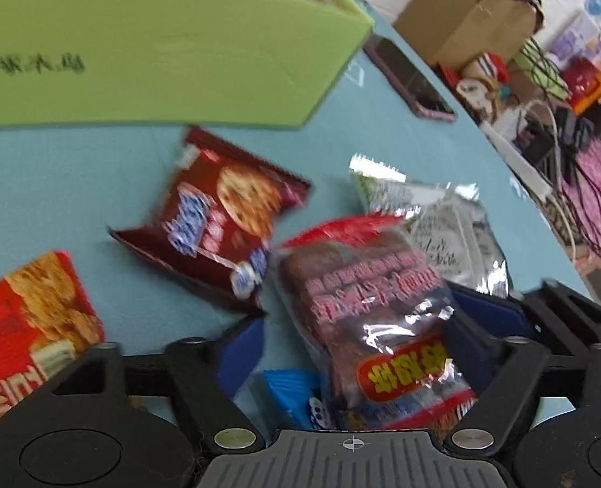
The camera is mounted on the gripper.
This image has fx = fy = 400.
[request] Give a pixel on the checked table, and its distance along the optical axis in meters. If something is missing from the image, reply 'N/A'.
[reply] N/A
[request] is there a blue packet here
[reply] Yes
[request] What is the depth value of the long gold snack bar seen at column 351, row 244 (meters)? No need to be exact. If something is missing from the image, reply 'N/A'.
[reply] N/A
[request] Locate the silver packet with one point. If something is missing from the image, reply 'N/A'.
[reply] column 437, row 223
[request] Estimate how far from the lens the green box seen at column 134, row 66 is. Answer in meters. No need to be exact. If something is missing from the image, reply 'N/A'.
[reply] Depth: 0.17 meters.
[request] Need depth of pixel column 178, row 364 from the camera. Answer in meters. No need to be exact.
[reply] I'd estimate 0.09 meters.
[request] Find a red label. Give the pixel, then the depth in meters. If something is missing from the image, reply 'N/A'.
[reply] column 377, row 315, 0.15 meters
